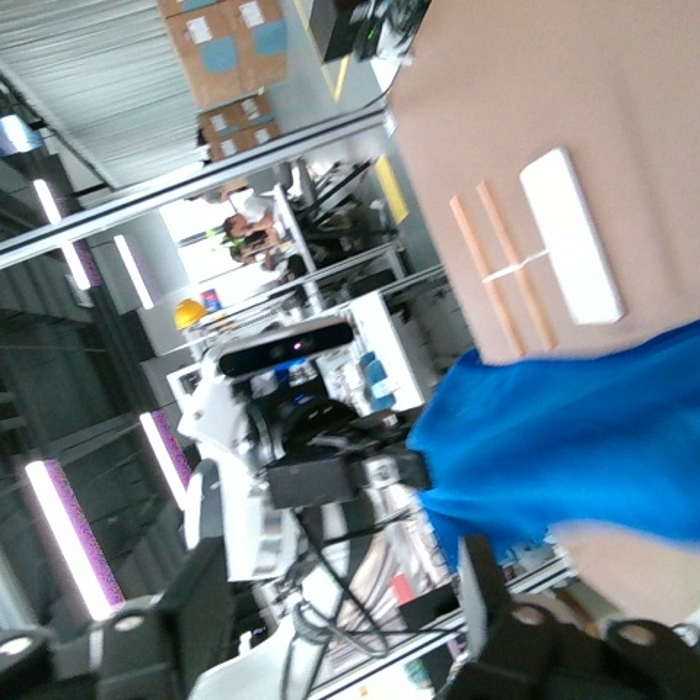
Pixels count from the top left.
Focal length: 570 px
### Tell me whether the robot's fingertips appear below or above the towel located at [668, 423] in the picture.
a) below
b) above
a)

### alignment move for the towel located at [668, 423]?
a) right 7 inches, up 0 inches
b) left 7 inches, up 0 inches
a)

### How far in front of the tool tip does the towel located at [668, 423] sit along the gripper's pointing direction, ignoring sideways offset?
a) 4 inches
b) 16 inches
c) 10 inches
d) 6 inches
d)

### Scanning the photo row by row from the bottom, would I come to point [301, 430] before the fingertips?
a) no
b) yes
a)

